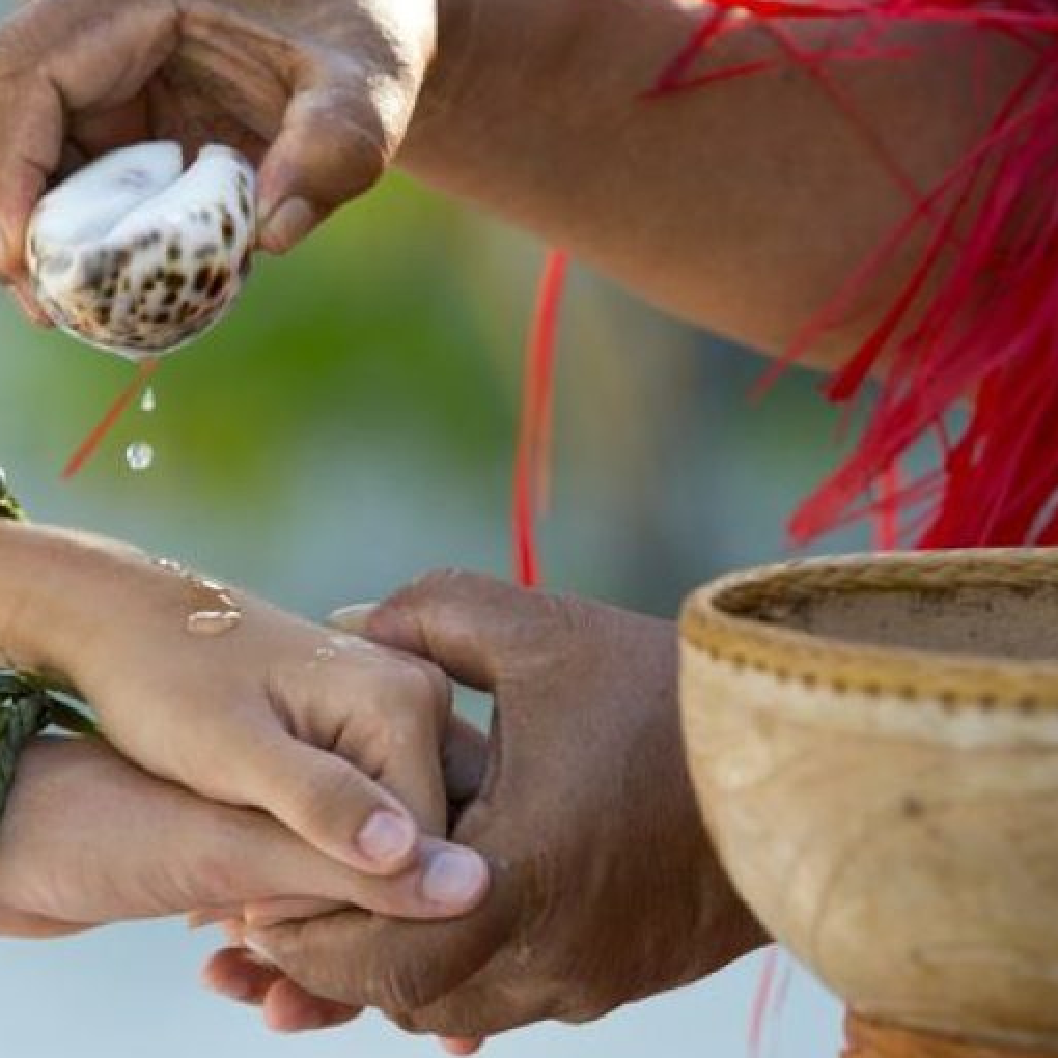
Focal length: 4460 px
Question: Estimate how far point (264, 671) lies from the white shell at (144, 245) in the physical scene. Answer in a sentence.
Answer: It's about 0.5 feet.

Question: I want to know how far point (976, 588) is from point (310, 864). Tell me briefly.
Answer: Looks like 0.8 feet.

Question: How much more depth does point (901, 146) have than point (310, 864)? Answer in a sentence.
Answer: I'd say 1.2 feet.

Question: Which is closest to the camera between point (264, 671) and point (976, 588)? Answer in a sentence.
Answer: It's point (976, 588).

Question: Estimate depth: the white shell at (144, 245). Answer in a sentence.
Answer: It's roughly 4.1 feet from the lens.

